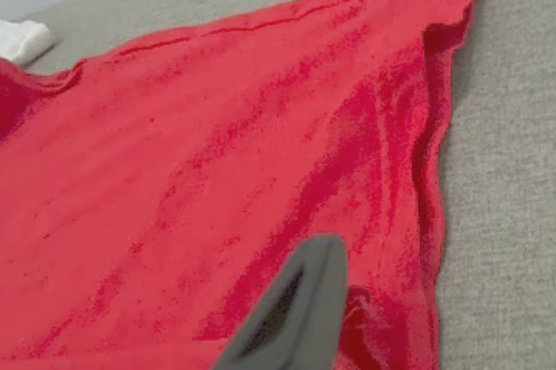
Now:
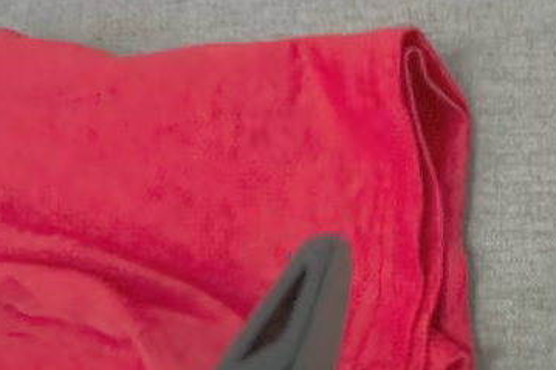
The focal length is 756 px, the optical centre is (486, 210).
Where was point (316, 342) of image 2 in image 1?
on the gripper
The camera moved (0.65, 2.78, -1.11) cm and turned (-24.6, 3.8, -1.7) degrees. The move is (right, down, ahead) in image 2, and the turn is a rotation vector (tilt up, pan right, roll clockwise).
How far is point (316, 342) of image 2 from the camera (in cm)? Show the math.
In image 1: it moves with the camera, so can't triangulate
Estimated depth ≈ 8.8 cm
